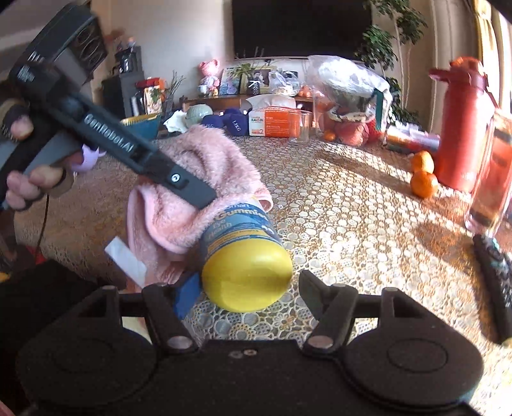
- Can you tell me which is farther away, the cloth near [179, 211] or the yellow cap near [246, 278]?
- the cloth
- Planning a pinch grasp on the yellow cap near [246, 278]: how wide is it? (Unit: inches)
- 2.0 inches
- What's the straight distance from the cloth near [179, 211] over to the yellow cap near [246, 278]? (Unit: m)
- 0.079 meters
